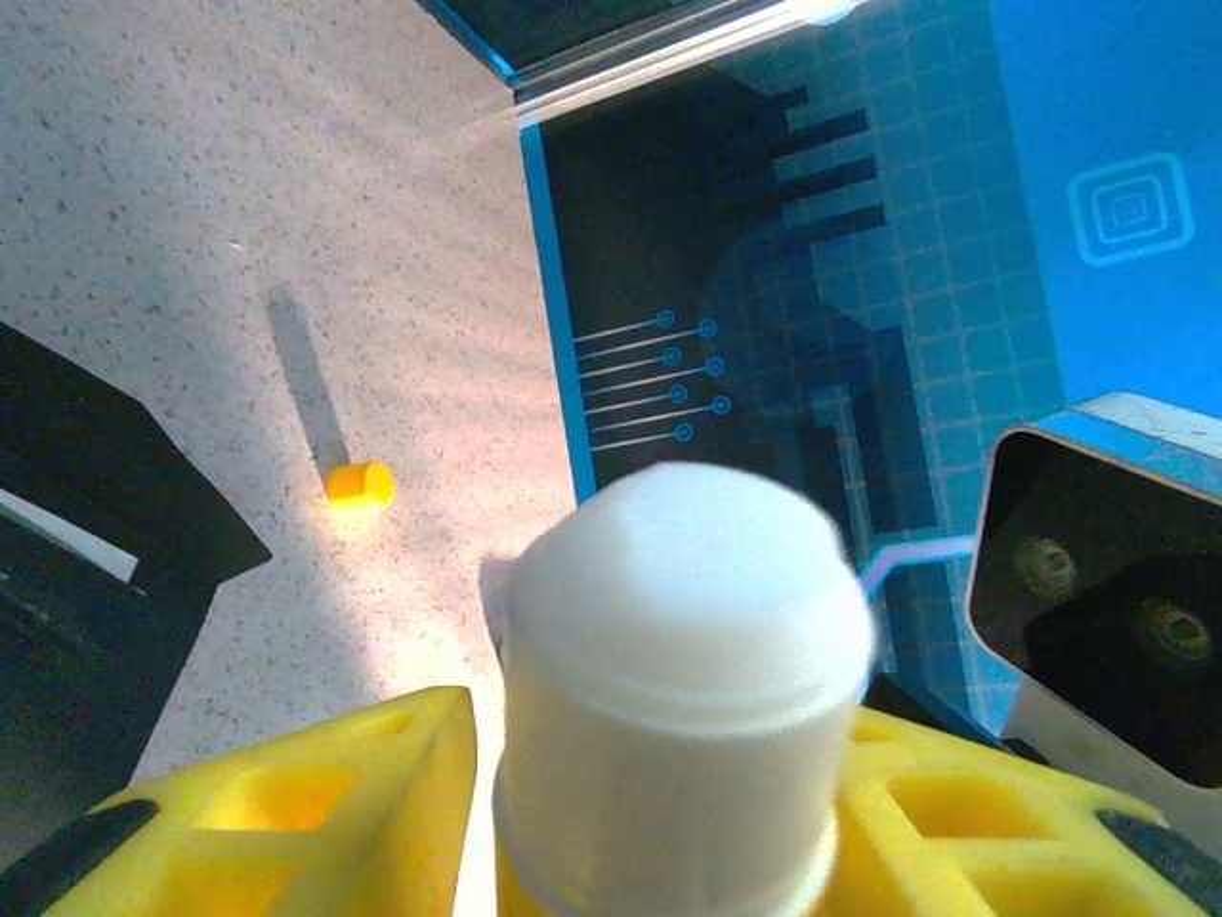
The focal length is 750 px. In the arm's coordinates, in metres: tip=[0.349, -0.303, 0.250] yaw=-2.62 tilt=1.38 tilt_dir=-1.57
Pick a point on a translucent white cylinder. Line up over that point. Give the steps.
Translucent white cylinder: at (690, 640)
Where the gripper would land: left of the picture
Gap right in the picture ≈ -0.042 m (as if seen from straight overhead; perspective puts the point's pixel right of the landing spot)
Gap up in the picture ≈ -0.003 m
Picture right, in the arm's axes = (cos(yaw), sin(yaw)) = (cos(-2.62), sin(-2.62)) = (-0.867, -0.498)
Picture up, in the arm's axes = (-sin(yaw), cos(yaw)) = (0.498, -0.867)
Move = gap right × picture right + gap up × picture up = -0.042 × (-0.867, -0.498) + (-0.003) × (0.498, -0.867) = (0.035, 0.024) m
Target = tip + move = (0.349, -0.303) + (0.035, 0.024) = (0.384, -0.279) m
Distance to move = √(0.035² + 0.024²) = 0.042 m
Already lined up (within 0.02 m)? 0.042 ≥ 0.02, so no
